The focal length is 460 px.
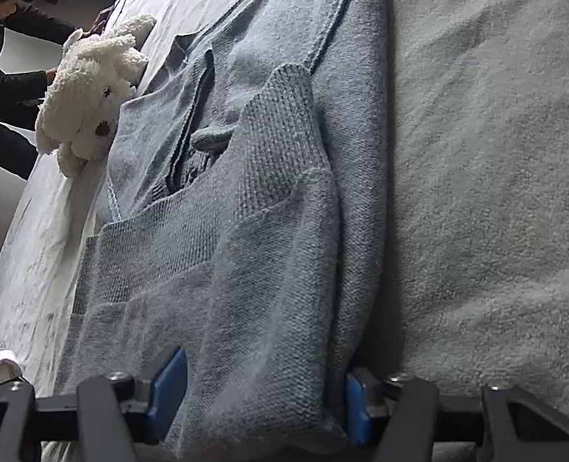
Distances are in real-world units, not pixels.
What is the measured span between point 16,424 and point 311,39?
0.24m

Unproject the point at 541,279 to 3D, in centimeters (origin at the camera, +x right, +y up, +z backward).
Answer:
(6.9, -1.2, -11.0)

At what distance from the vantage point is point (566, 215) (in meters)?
0.11

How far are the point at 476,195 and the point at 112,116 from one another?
521 mm

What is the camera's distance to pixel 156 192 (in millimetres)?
323

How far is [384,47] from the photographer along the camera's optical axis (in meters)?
0.20

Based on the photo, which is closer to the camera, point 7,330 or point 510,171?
point 510,171

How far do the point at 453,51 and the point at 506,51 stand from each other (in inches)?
1.05

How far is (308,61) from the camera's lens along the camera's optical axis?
23.5cm

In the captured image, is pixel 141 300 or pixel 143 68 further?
pixel 143 68

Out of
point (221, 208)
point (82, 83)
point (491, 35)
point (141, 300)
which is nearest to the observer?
point (491, 35)

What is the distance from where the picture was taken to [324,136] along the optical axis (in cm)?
19.9

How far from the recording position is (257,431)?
0.403ft

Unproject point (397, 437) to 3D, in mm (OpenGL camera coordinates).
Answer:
(20, -35, -72)

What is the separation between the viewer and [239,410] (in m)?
0.13

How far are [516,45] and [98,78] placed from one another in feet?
1.71

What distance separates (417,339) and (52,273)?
22.40 inches

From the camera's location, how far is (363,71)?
0.19 m

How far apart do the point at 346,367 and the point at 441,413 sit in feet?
0.18

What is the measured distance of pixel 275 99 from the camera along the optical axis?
207mm

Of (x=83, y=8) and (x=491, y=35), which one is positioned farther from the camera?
(x=83, y=8)

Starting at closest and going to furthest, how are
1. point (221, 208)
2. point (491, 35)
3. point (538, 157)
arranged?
1. point (538, 157)
2. point (491, 35)
3. point (221, 208)

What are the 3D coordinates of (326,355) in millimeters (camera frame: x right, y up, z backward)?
(13, -37, -136)
